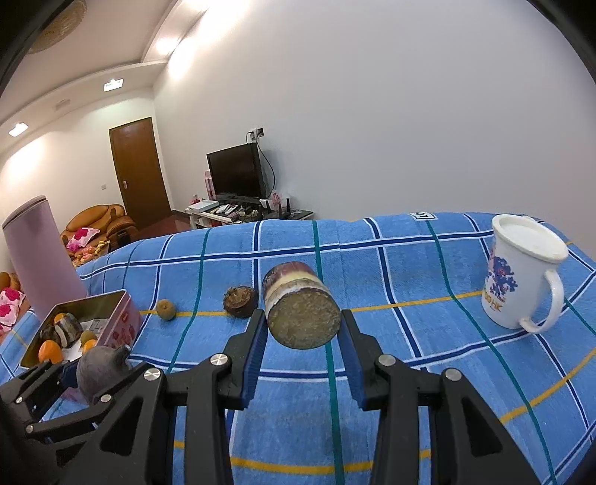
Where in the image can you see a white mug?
(522,272)

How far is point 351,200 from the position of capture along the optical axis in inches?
53.55

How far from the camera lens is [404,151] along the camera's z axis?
1.001 meters

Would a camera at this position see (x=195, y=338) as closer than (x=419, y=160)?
Yes

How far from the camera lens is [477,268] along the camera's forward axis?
236 millimetres

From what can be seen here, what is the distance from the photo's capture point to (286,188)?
5.536 ft

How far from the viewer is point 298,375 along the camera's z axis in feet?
0.573

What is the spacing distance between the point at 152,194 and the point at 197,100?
2.347 metres

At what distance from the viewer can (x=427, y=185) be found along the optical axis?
0.997 m

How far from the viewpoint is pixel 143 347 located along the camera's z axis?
208 millimetres

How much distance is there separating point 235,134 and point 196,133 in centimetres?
90.0

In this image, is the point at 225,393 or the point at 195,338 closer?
the point at 225,393

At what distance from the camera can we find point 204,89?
1.835 m

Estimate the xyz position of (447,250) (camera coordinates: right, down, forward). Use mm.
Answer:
(186, -8, 250)

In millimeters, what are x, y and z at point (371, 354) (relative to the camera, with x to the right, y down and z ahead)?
(28, 38, 82)

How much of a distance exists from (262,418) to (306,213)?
1526 millimetres

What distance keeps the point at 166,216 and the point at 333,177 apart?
3.825 meters

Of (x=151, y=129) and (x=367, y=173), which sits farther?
(x=151, y=129)
